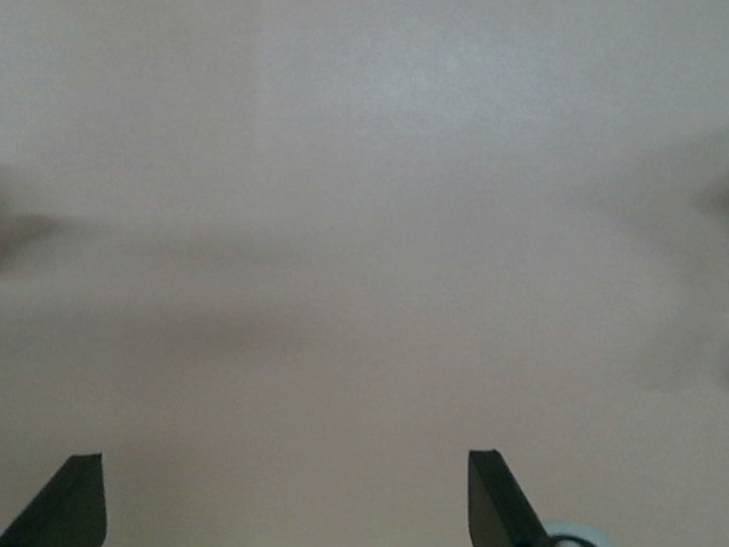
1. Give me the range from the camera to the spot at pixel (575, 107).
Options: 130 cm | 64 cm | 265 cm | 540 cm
64 cm
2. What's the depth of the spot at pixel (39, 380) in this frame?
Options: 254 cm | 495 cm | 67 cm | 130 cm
67 cm
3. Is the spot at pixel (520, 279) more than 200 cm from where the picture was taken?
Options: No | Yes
No
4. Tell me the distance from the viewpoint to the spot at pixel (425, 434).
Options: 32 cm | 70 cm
70 cm
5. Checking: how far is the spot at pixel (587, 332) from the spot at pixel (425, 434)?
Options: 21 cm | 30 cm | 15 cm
21 cm
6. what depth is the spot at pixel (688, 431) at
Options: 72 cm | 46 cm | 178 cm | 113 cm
72 cm
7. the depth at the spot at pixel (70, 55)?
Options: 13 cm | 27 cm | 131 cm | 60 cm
60 cm
